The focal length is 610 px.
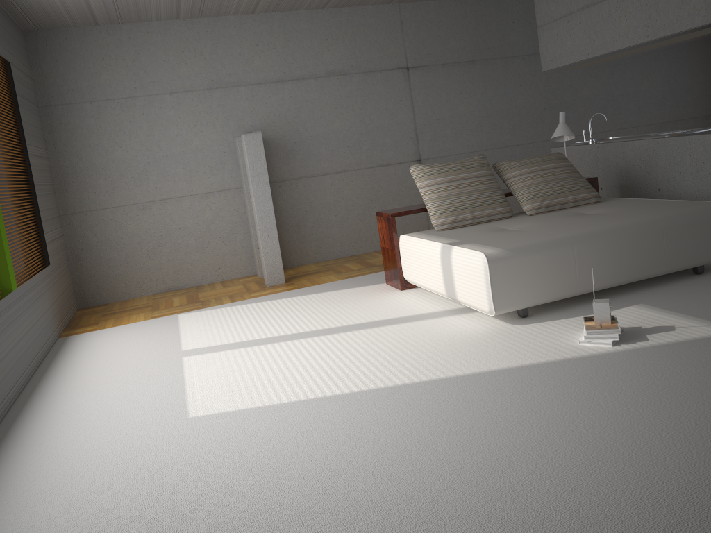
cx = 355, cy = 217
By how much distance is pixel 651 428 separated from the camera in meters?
2.53

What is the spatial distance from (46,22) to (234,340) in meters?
4.21

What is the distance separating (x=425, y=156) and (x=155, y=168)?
344 cm

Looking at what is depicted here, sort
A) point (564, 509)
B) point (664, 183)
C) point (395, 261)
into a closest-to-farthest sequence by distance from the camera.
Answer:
point (564, 509) → point (395, 261) → point (664, 183)

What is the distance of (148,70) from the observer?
23.3ft

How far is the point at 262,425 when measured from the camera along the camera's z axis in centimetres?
313

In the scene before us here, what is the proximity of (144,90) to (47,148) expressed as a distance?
124cm

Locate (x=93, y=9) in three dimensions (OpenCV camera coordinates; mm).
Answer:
(-2690, -2137, 6300)

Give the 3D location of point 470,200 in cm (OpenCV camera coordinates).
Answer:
(102, -15, 544)

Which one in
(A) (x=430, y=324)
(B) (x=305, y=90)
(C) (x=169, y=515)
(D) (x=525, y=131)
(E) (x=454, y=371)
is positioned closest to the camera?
(C) (x=169, y=515)

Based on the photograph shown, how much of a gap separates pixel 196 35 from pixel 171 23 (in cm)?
30

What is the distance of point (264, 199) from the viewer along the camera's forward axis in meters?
6.64

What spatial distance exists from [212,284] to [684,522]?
19.9 feet

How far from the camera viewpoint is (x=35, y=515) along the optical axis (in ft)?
8.39

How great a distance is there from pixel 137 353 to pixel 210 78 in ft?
12.2

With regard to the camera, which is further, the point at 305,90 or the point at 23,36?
the point at 305,90

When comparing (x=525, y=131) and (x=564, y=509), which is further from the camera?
(x=525, y=131)

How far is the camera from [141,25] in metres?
7.07

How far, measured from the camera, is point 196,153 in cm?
733

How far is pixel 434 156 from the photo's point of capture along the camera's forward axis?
824 cm

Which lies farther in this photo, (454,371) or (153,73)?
(153,73)

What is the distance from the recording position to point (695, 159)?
5.67 meters

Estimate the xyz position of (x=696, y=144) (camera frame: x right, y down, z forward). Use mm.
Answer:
(3129, -668, 5639)
